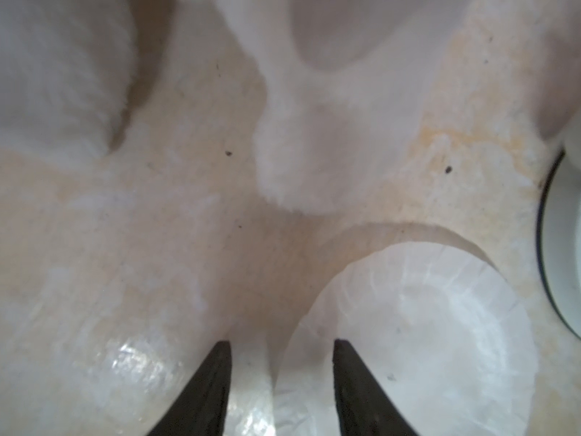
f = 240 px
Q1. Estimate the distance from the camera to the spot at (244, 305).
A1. 9.7 centimeters

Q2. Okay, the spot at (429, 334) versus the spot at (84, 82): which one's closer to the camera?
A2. The spot at (84, 82)

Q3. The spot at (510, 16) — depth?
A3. 11.3 centimeters

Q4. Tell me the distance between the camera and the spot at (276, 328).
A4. 9.9 centimeters

